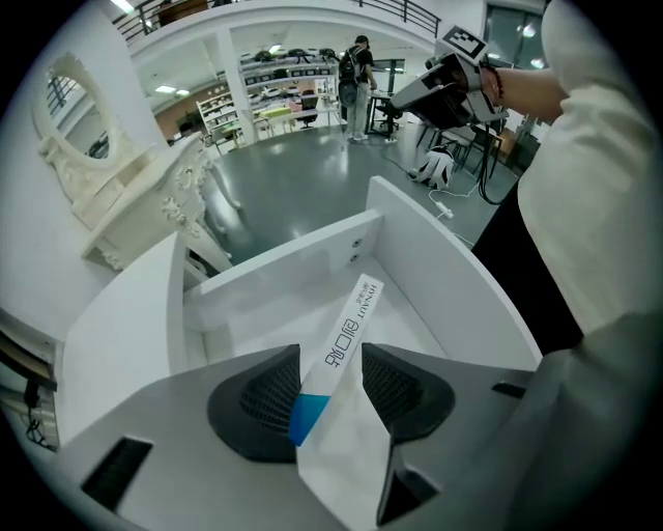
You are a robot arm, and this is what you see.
Measured from the camera, the point at x=403, y=354 is 0.072 m away.
Between the open white counter drawer at pixel x=440, y=264 and the point at x=255, y=201, the greater distance from the camera belongs to the point at x=255, y=201.
The point at x=406, y=268 is at a depth of 0.168 m.
When the point at x=255, y=164 and the point at x=372, y=168 are compared by distance to the camera, the closer is the point at x=372, y=168.
distance from the open white counter drawer at pixel x=440, y=264 to the point at x=403, y=354 is roughly 0.092 m
